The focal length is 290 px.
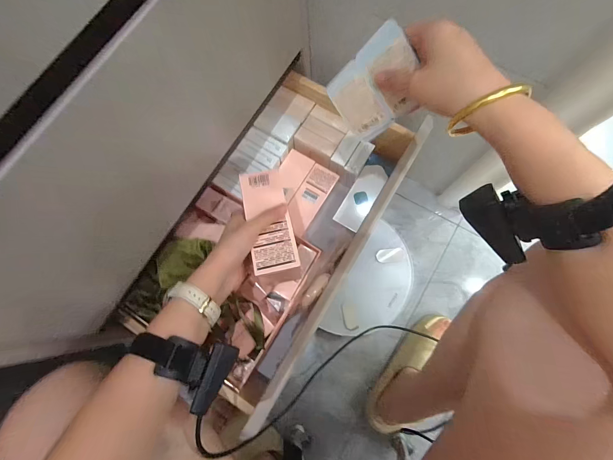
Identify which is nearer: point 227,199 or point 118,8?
point 118,8

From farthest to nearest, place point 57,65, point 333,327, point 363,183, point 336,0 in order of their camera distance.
point 333,327, point 363,183, point 336,0, point 57,65

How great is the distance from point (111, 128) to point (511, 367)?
1.405 feet

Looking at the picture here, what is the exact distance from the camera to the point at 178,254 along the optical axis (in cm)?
44.4

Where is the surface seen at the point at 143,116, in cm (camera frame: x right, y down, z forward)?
(-16.2, -11.3, 28.4)

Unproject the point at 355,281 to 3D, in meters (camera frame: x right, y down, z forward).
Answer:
(0.110, 0.116, 0.648)

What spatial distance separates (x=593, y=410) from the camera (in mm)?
225

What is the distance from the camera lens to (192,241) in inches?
17.88

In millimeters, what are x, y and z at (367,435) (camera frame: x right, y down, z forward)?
(126, 423, 586)

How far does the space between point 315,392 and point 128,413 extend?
444 millimetres

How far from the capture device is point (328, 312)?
63.4 cm

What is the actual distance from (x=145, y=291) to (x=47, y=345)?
0.183 meters

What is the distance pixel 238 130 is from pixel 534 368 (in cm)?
44.2

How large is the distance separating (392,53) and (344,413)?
0.642 m

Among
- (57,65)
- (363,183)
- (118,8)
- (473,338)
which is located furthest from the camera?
(363,183)

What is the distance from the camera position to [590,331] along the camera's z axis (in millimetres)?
208

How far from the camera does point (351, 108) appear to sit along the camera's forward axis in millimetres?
324

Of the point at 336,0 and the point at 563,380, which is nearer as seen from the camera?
the point at 563,380

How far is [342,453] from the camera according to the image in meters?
0.584

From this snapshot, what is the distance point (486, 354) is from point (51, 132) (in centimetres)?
43.1

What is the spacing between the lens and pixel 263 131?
55.6cm

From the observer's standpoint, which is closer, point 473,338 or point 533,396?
point 533,396

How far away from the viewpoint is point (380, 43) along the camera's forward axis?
27.7 cm
